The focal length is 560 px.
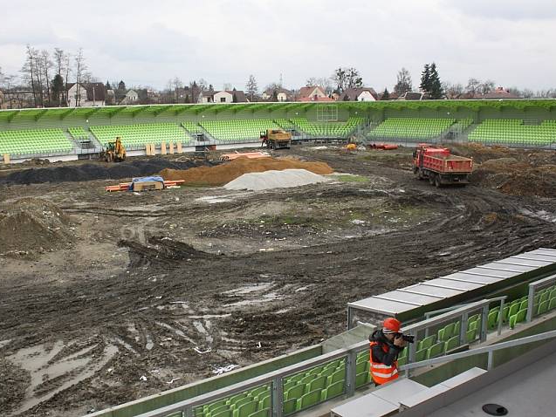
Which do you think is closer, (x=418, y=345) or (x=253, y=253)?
(x=418, y=345)

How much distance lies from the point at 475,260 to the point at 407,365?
37.4 feet

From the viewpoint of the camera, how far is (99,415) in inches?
241

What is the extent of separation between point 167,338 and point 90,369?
1.73 metres

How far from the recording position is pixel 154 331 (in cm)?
1165

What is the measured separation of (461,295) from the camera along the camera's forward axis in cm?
919

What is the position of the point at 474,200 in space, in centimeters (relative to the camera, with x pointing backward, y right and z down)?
(-2556, 898, -38)

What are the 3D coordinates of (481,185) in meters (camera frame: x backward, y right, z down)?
(-29.49, 10.72, -1.22)

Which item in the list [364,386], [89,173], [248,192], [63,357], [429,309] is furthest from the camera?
[89,173]

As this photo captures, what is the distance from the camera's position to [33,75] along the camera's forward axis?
69.9 m

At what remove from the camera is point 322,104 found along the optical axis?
195 ft

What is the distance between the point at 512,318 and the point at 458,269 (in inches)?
300

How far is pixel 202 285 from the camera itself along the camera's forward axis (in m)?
14.5

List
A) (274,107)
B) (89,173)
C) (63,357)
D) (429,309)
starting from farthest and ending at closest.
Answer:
(274,107)
(89,173)
(63,357)
(429,309)

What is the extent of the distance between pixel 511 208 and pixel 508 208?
4.7 inches

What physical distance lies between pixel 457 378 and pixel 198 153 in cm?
4264

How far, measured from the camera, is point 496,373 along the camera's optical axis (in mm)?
5232

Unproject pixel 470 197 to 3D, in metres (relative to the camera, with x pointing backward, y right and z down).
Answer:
(-26.19, 8.99, -0.51)

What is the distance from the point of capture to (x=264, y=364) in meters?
7.49

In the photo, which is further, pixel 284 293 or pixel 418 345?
pixel 284 293

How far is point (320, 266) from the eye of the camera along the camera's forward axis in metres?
16.0

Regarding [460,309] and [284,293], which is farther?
[284,293]

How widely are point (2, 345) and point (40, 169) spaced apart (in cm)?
2420
